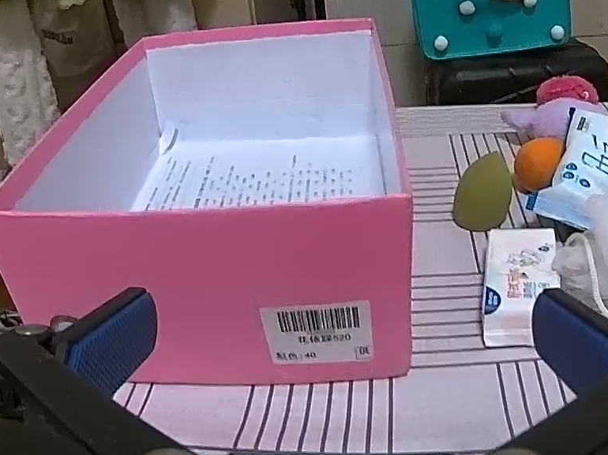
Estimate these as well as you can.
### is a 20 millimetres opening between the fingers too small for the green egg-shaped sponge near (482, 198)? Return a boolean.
true

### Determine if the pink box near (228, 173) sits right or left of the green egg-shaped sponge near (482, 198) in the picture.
left

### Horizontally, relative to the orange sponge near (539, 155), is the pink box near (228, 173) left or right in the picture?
left

